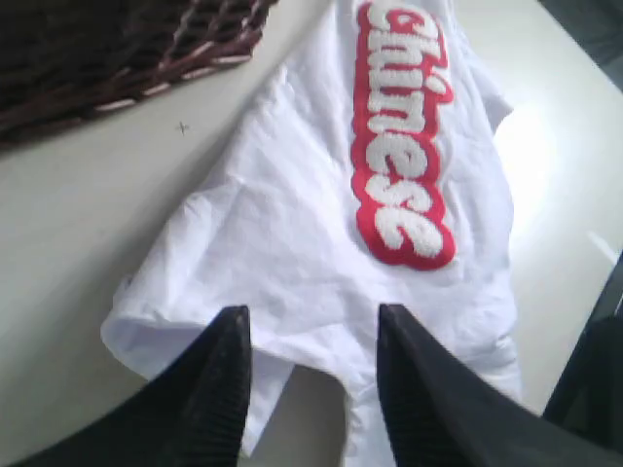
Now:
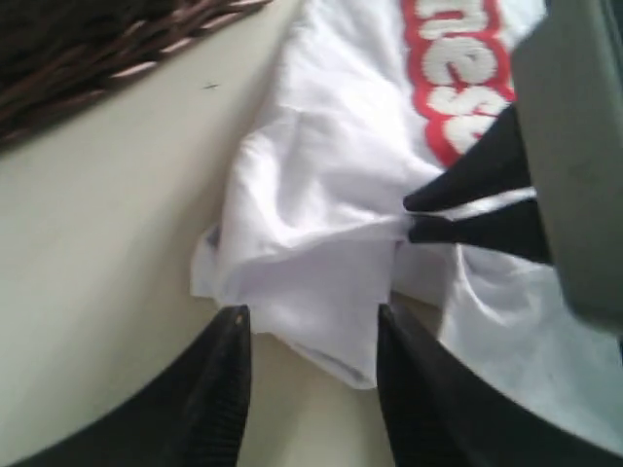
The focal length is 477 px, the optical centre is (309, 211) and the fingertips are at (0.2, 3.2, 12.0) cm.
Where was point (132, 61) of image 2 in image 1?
[116, 98]
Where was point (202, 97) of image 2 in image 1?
[173, 137]
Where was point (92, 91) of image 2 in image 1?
[73, 119]
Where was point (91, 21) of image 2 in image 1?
[84, 66]
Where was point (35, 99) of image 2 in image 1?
[22, 121]
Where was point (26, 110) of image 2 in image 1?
[14, 129]
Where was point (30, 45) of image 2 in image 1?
[28, 80]
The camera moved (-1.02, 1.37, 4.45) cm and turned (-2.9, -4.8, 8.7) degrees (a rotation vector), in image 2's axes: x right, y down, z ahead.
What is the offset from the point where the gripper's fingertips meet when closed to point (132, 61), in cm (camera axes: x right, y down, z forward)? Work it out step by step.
Same point in image 1: (116, 98)
Lens distortion: small
With the camera's turn undone = (116, 98) rotated by (2.9, 4.8, -8.7) degrees = (143, 103)
Disparity in y = 103 − 61 = 42 px
Pixels from centre = 103 − 211 = -108 px
Depth = (focal length × move down − pixels from centre × move ahead) ÷ disparity = (477 × 1.37 − (-108) × 4.45) ÷ 42 = (653.49 − (-480.6)) ÷ 42 = 1134.09 ÷ 42 = 27.0 cm
Right of the camera ≈ -9.8 cm
Down from the camera ≈ -8.4 cm
Offset = (right, down, depth) − fingertips = (-9.8, -8.4, 27.0) − (0.2, 3.2, 12.0) = (-10.0, -11.6, 15.0) cm
Would closing now pinch that exact spot? no
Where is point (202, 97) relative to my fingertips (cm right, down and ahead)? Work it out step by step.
Same point in image 1: (173, 137)
Lens distortion: small
With the camera's turn undone = (173, 137) rotated by (2.9, 4.8, -8.7) degrees = (203, 132)
Disparity in y = 132 − 97 = 35 px
Pixels from centre = 132 − 211 = -79 px
Depth = (focal length × move down − pixels from centre × move ahead) ÷ disparity = (477 × 1.37 − (-79) × 4.45) ÷ 35 = (653.49 − (-351.55)) ÷ 35 = 1005.04 ÷ 35 = 28.7 cm
Right of the camera = (x − centre x) × depth ÷ focal length = (202 − 309) × 28.7 ÷ 477 = -6.4 cm
Down from the camera = (y − centre y) × depth ÷ focal length = (97 − 211) × 28.7 ÷ 477 = -6.9 cm
Offset = (right, down, depth) − fingertips = (-6.4, -6.9, 28.7) − (0.2, 3.2, 12.0) = (-6.6, -10.1, 16.7) cm
Would closing now pinch that exact spot? no
